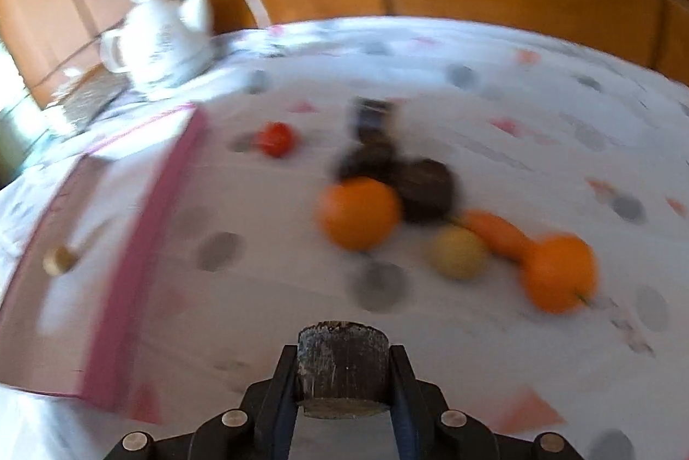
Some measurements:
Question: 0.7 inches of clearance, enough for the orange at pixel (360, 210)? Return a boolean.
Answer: False

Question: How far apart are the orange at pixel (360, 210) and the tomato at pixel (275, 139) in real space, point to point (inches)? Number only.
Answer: 4.5

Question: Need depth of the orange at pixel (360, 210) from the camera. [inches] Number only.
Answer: 6.4

